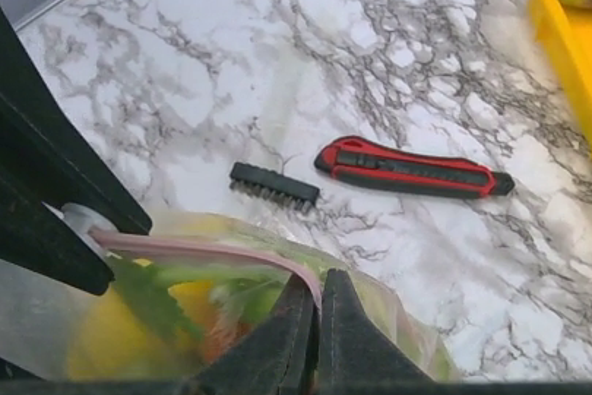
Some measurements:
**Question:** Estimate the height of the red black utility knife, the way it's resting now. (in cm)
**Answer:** Approximately 2.0 centimetres.

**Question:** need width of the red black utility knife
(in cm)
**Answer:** Approximately 3.3 centimetres.

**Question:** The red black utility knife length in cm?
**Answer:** Approximately 15.8 centimetres.

